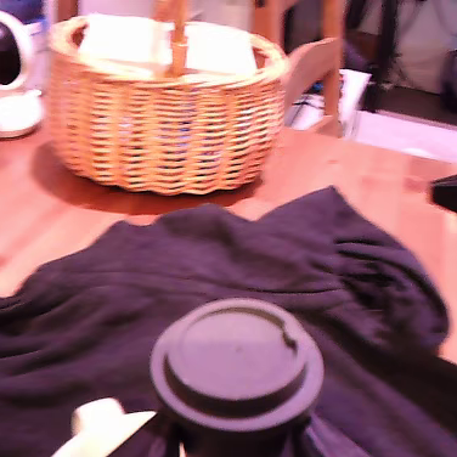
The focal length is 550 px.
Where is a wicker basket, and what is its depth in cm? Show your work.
Location: (175, 133)
Opposite edges: (49, 89), (282, 104)
Apparent span = √((282 - 49)² + (104 - 89)²) = 233 px
Physical span ≈ 21.2 cm
Distance from the camera = focal length · physical span / apparent span = 550 · 21.2 / 233 = 50.0 cm
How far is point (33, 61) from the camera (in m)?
0.581
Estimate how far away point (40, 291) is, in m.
0.344
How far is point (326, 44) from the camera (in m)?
0.896
